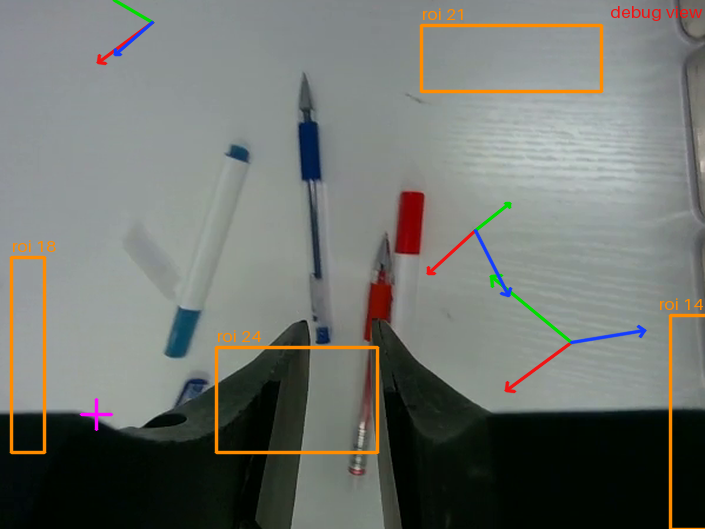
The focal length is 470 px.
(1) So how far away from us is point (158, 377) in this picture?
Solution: 0.271 metres
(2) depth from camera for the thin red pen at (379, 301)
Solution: 0.232 metres
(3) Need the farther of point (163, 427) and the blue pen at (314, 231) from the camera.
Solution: the blue pen at (314, 231)
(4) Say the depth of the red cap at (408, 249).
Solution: 0.229 metres
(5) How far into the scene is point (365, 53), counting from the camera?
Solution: 0.234 metres
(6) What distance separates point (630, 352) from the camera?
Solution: 0.212 metres
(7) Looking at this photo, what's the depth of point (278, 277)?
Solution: 0.251 metres
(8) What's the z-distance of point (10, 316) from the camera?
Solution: 0.295 metres
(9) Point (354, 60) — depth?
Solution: 0.236 metres
